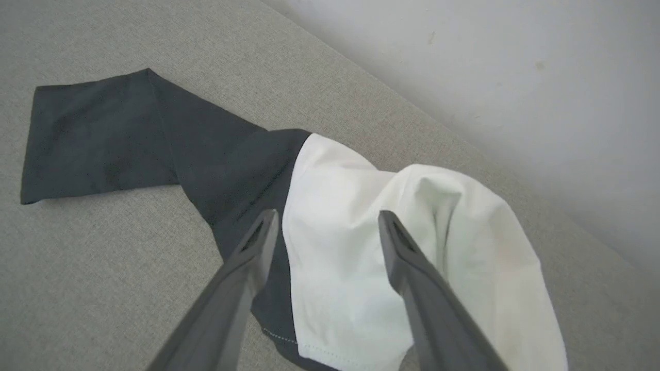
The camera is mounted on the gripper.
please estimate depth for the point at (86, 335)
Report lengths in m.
Looks like 0.186 m.
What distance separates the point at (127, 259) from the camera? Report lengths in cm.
20.1 cm or so.
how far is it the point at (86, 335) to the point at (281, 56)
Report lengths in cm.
Best guess: 31.5 cm.
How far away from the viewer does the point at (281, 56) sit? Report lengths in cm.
Estimated at 29.1 cm.
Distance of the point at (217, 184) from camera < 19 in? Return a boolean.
true
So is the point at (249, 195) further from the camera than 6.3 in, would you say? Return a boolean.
true
